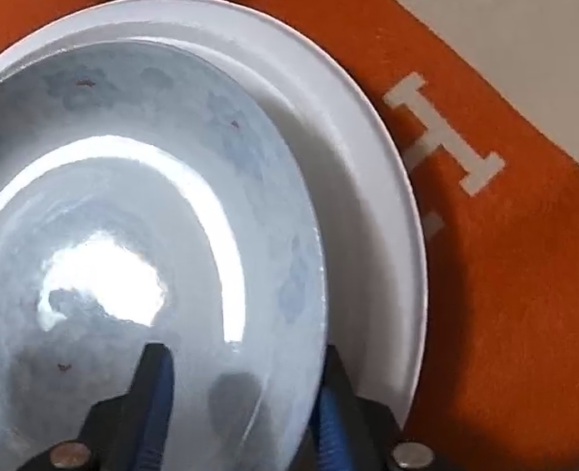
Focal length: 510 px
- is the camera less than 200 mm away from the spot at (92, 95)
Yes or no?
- yes
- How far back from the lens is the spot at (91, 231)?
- approximately 160 mm
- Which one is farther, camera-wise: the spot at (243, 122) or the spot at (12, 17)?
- the spot at (12, 17)
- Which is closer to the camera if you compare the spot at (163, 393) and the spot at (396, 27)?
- the spot at (163, 393)
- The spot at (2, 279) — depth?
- approximately 165 mm
